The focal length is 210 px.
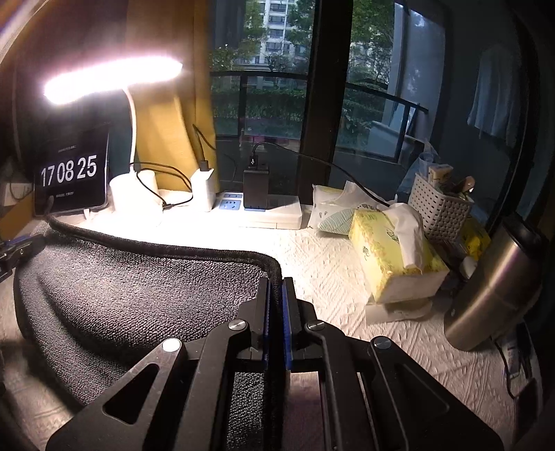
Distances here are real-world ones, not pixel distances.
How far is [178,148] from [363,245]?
32.7 centimetres

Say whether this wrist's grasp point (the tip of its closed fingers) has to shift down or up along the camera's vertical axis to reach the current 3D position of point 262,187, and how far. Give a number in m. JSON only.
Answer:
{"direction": "up", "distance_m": 0.097}

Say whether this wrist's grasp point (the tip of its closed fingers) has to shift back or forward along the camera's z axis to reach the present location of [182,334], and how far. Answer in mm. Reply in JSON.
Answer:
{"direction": "back", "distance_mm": 23}

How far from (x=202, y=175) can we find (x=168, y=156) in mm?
98

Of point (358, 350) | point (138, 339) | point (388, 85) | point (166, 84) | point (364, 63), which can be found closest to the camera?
point (358, 350)

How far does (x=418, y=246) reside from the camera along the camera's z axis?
0.614ft

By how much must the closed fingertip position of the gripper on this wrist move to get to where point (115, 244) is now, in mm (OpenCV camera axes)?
(-141, -21, 21)

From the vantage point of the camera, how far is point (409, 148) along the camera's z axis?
1.704 metres

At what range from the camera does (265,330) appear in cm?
7.7

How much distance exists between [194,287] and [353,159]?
2.235 m

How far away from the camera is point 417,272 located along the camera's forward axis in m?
0.181

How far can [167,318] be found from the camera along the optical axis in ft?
0.370

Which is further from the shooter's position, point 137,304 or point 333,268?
point 333,268

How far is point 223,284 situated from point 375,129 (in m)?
2.549

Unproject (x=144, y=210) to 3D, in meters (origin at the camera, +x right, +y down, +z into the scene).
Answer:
(-0.238, -0.030, 0.340)

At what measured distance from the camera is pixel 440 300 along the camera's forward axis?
0.227 m

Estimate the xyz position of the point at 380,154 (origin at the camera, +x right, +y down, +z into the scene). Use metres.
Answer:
(1.156, -0.788, 2.058)

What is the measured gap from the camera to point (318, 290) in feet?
0.827

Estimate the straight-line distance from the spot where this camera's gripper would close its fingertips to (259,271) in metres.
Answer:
0.016

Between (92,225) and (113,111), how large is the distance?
236mm

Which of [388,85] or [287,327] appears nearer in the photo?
[287,327]

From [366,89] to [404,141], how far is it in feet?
2.144

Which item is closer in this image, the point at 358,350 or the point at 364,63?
the point at 358,350

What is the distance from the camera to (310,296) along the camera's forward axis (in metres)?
0.243

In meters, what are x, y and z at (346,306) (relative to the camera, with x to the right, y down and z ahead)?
(0.085, 0.095, 0.233)

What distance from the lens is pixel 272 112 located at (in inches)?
64.54

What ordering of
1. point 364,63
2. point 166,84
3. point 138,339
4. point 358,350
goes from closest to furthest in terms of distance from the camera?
point 358,350, point 138,339, point 166,84, point 364,63
